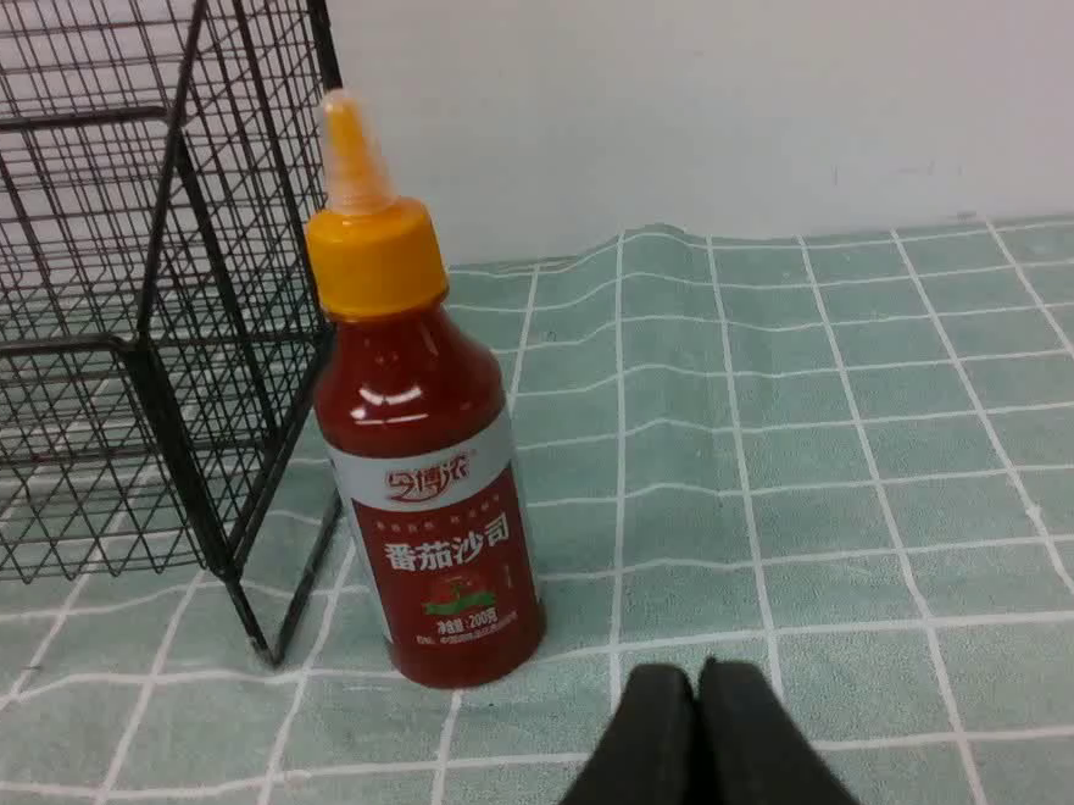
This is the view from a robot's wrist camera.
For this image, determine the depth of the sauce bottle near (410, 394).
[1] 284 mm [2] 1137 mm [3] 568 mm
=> [1] 284 mm
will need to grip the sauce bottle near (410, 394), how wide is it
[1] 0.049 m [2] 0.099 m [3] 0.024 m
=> [1] 0.049 m
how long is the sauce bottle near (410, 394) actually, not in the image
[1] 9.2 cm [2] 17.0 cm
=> [2] 17.0 cm
